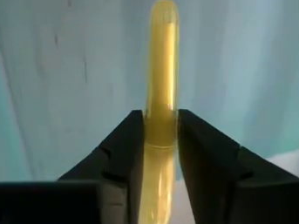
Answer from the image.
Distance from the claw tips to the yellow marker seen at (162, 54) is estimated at 3 cm.
